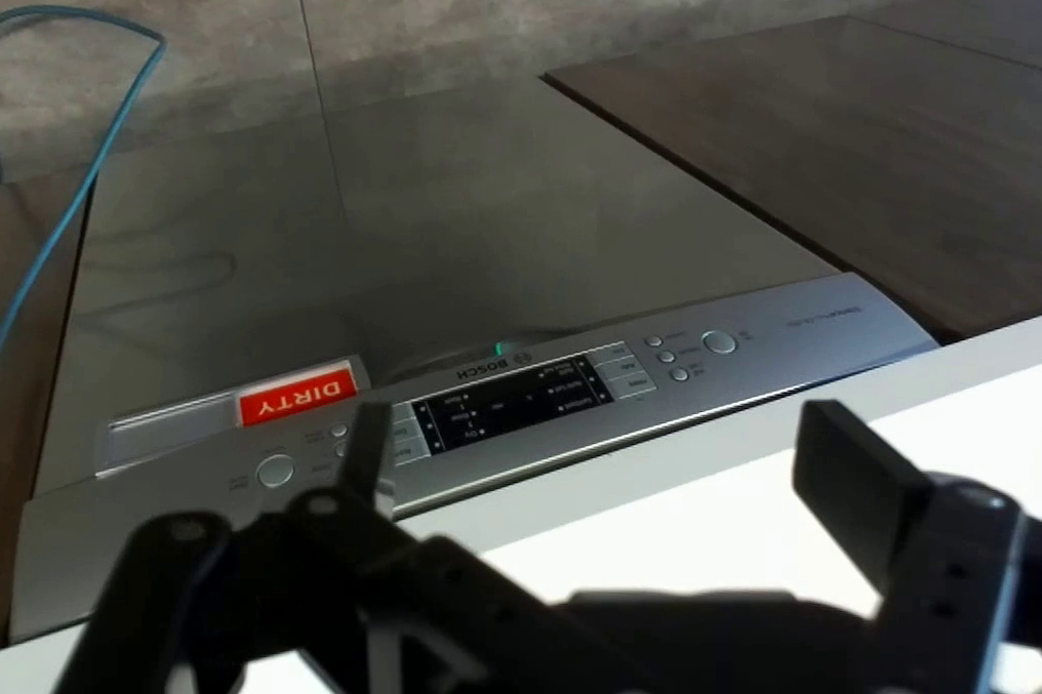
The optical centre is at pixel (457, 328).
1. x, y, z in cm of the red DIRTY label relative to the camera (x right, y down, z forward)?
[-8.8, 3.9, 50.9]
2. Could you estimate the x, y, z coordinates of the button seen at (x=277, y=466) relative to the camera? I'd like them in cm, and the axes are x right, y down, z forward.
[-10.7, 8.1, 44.6]
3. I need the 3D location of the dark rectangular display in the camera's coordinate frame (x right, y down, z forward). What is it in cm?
[3.9, 4.4, 47.4]
